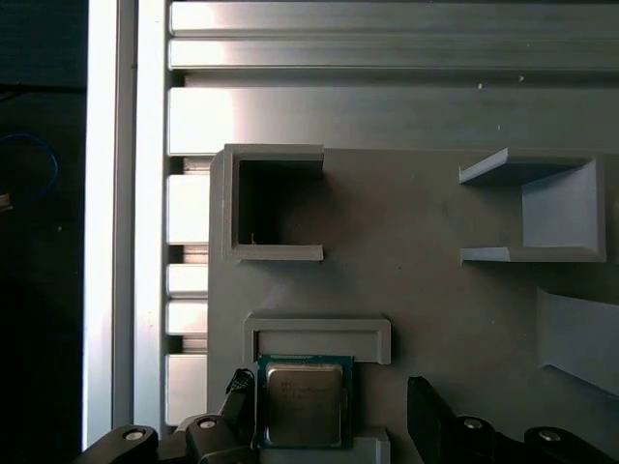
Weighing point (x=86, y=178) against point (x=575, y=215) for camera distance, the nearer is point (x=575, y=215).
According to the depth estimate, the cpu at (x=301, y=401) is 14.8cm from the camera.
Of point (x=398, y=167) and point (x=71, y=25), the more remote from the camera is point (x=71, y=25).
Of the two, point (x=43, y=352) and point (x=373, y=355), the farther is point (x=43, y=352).
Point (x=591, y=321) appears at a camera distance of 13.6cm.
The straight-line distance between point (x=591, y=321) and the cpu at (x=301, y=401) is 11.1cm.
